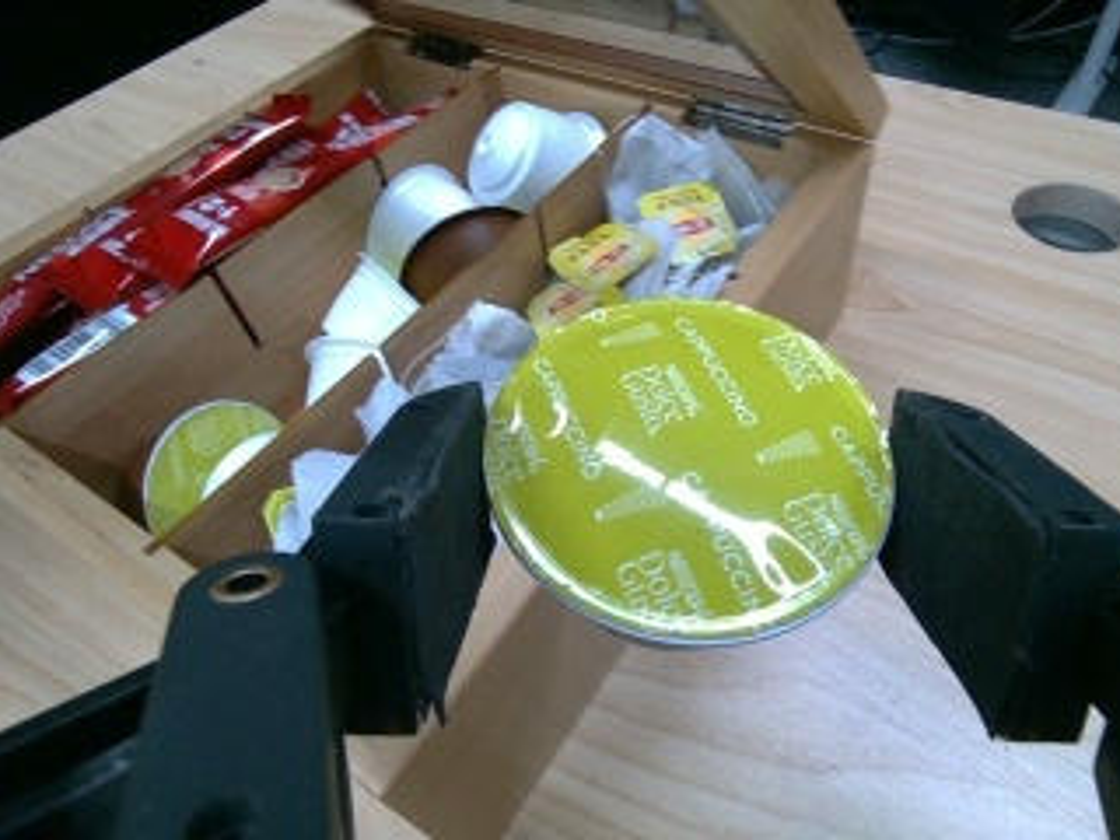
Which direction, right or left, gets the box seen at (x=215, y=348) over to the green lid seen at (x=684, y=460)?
Right.

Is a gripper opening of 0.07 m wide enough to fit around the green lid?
Yes.

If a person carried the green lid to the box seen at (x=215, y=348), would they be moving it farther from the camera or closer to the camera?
Farther.

